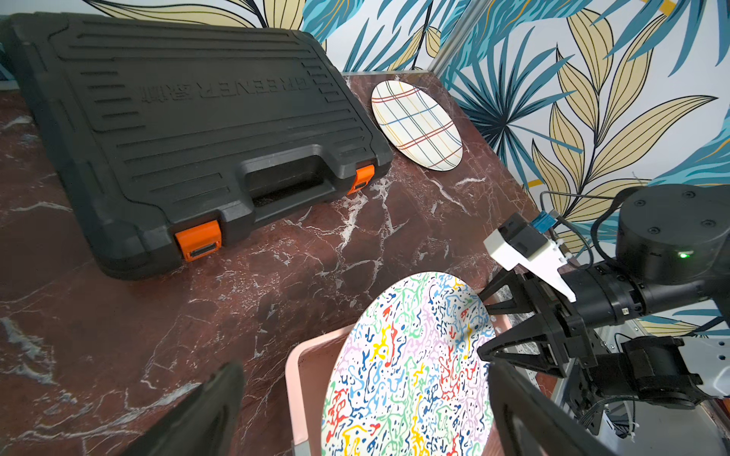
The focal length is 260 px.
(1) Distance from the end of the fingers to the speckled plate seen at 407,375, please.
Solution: It's 21.5 centimetres.
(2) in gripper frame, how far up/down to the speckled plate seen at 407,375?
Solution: Shift 17.4 centimetres down.
